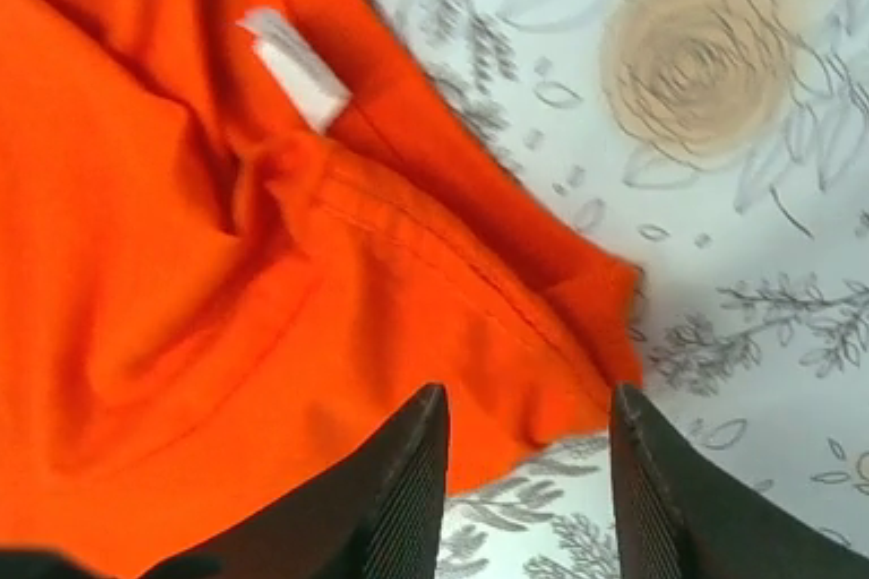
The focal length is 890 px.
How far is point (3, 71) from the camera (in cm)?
24.3
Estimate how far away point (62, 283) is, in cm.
25.7
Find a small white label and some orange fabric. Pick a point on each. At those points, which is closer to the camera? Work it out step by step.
Small white label: at (320, 98), depth ≈ 20.3 cm
Orange fabric: at (118, 301), depth ≈ 24.9 cm
Compare the depths: 20.3 < 24.9
Closer to the camera: small white label
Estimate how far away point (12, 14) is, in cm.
23.0
